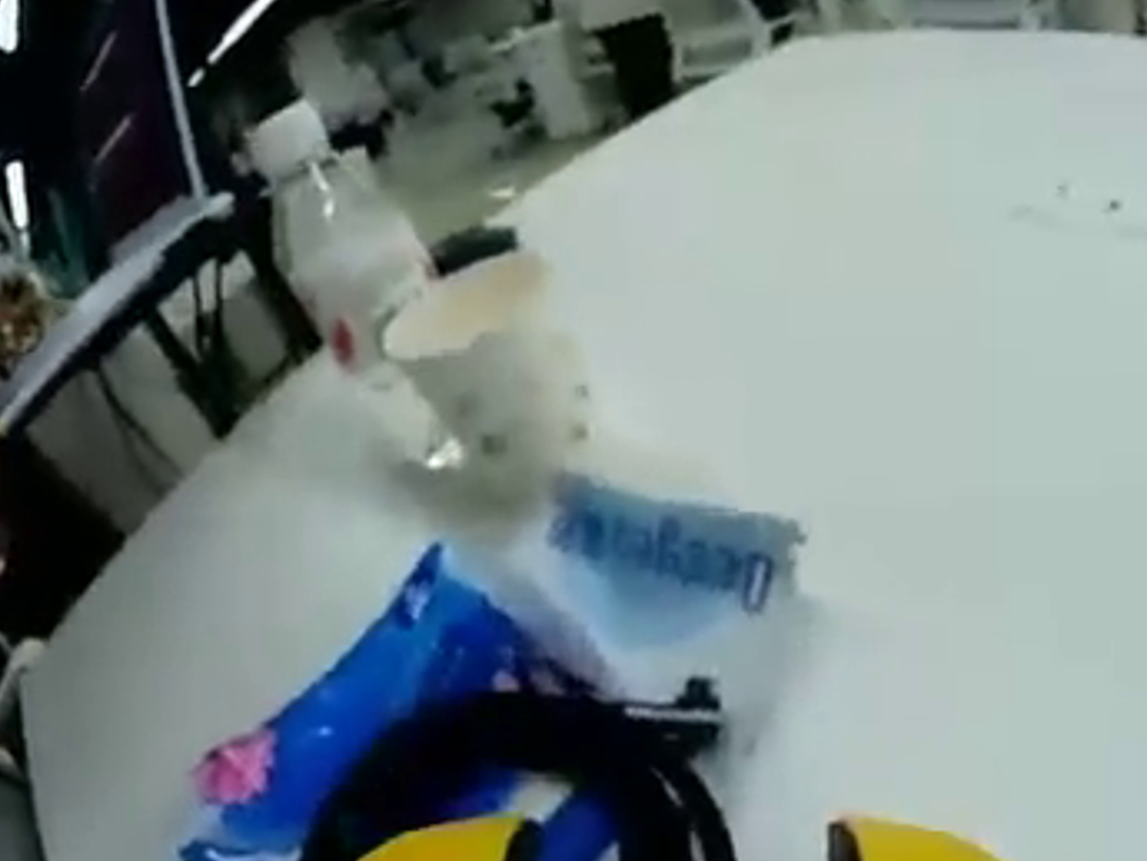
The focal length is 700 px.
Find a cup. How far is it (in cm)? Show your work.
Position in the image: (503, 377)
Edge pixels: (440, 417), (563, 333)
Size in pixels = sqrt((563 - 440)^2 + (417 - 333)^2) = 149 px
Actual size ≈ 5.3 cm
Distance from the camera = focal length * actual size / size in pixels = 700 * 5.3 / 149 = 24.9 cm
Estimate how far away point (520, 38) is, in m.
3.276
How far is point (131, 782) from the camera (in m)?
0.236
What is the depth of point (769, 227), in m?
0.403
